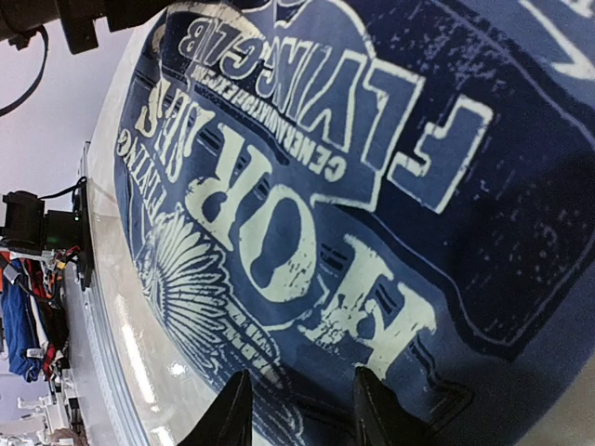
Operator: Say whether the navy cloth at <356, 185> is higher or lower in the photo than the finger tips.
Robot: higher
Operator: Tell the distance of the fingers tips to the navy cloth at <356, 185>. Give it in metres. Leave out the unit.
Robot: 0.06
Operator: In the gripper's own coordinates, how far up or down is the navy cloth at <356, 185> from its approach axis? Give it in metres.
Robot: up by 0.06
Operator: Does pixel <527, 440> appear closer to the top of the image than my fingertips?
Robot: no
